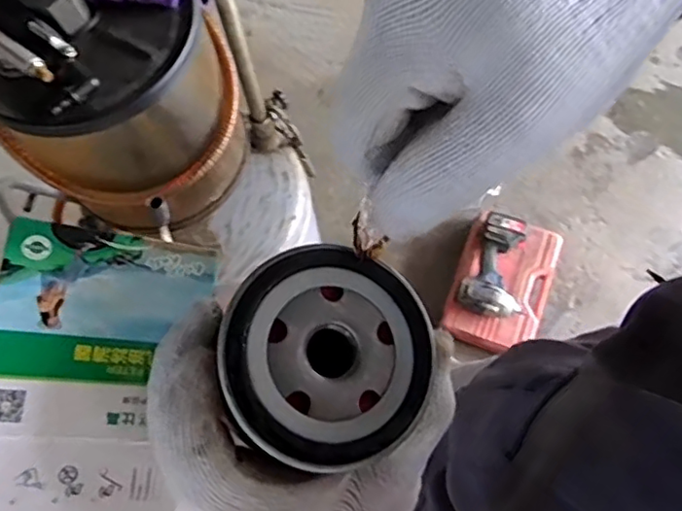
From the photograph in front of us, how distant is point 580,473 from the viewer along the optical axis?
0.289 meters

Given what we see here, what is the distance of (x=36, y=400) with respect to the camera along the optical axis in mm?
210

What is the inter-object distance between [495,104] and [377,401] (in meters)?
0.106

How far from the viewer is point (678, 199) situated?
5.726 feet

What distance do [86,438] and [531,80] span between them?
19.2 centimetres

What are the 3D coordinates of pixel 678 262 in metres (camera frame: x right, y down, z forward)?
(0.969, 0.021, 1.662)

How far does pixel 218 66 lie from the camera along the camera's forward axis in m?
0.699

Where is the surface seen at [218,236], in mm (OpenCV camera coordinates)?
(-193, -30, 931)

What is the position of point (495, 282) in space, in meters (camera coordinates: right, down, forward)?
(0.407, 0.070, 1.533)

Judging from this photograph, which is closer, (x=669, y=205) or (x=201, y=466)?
(x=201, y=466)

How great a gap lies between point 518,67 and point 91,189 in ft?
2.073

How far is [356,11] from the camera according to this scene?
2.224 m

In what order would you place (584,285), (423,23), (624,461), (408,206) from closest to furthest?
(423,23)
(408,206)
(624,461)
(584,285)

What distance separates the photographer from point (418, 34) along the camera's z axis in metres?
0.171

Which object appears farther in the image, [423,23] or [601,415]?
[601,415]

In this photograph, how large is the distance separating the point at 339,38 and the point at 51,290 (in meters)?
2.090

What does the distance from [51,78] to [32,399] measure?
450 millimetres

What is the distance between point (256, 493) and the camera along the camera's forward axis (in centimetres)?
19.2

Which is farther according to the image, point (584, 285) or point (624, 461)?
point (584, 285)

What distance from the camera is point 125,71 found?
0.594m

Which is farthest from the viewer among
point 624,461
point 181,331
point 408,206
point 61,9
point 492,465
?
point 61,9

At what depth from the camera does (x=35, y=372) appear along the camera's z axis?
0.212m

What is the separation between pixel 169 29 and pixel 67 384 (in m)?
0.493
